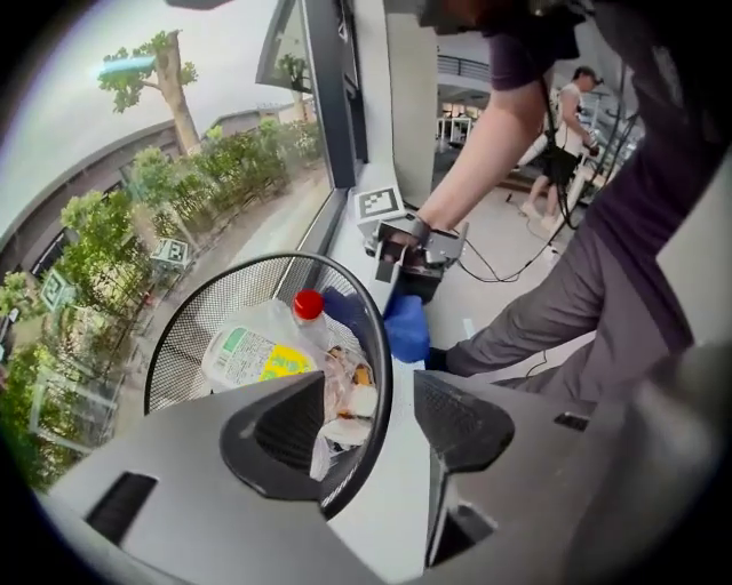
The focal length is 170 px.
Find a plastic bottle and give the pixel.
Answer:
(255,353)

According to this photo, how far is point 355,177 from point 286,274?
2.129 feet

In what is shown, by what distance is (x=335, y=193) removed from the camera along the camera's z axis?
0.768 m

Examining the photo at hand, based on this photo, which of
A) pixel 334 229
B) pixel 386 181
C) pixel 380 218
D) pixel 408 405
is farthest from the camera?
pixel 386 181

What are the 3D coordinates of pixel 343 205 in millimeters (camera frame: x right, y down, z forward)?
(-124, -407, 747)

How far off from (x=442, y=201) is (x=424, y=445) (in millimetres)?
407

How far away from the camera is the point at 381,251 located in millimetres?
206

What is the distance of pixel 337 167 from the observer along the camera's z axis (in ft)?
2.387

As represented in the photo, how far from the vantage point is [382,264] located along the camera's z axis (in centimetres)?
19.6

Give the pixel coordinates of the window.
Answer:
[137,171]

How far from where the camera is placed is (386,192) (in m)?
0.214

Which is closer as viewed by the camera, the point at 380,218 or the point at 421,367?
the point at 380,218

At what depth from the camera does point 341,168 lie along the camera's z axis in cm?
73.4

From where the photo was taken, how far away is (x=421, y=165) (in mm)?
1355

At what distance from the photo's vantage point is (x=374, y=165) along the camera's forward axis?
125.7cm

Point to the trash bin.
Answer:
(216, 307)

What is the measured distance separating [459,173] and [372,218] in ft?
0.507

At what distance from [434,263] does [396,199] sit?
0.095m

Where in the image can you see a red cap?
(308, 303)

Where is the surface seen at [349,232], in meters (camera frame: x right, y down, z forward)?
(-0.081, -0.231, 0.639)
